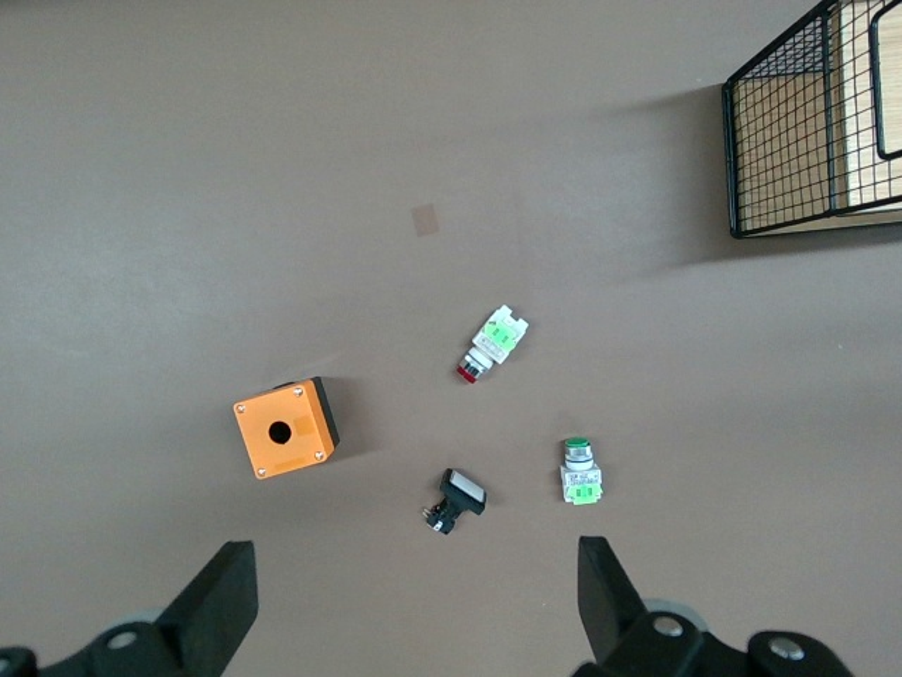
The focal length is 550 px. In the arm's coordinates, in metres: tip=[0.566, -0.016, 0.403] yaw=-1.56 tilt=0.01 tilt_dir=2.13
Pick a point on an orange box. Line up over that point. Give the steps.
Orange box: pixel (286, 423)
Going straight down, the gripper lands at: (450, 367)
Gap right in the picture ≈ -0.156 m
Gap up in the picture ≈ -0.043 m
Picture right, in the arm's axes = (cos(yaw), sin(yaw)) = (cos(-1.56), sin(-1.56)) = (0.011, -1.000)
Picture up, in the arm's axes = (-sin(yaw), cos(yaw)) = (1.000, 0.011)
Move = gap right × picture right + gap up × picture up = -0.156 × (0.011, -1.000) + (-0.043) × (1.000, 0.011) = (-0.045, 0.156) m
Target = tip + move = (0.566, -0.016) + (-0.045, 0.156) = (0.521, 0.140) m
Distance to move = √((-0.045)² + 0.156²) = 0.162 m
Lined up before the move (within 0.02 m)? 0.162 ≥ 0.02, so no
